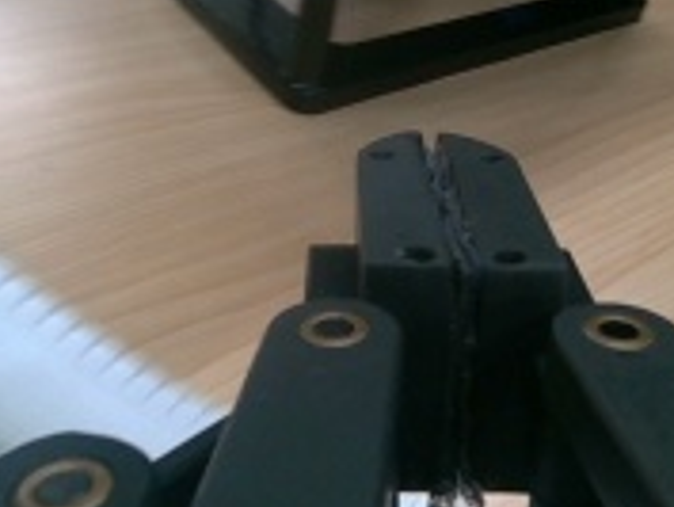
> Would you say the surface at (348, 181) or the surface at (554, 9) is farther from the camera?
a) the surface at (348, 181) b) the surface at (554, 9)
b
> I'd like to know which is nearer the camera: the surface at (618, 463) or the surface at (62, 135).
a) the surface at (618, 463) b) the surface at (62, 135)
a
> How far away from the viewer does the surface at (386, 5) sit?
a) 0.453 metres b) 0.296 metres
a
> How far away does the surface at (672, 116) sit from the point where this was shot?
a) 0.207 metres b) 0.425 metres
b
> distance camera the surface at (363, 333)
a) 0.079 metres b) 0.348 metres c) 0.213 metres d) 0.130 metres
a
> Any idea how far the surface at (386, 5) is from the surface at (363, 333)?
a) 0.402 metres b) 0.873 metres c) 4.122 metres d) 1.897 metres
a
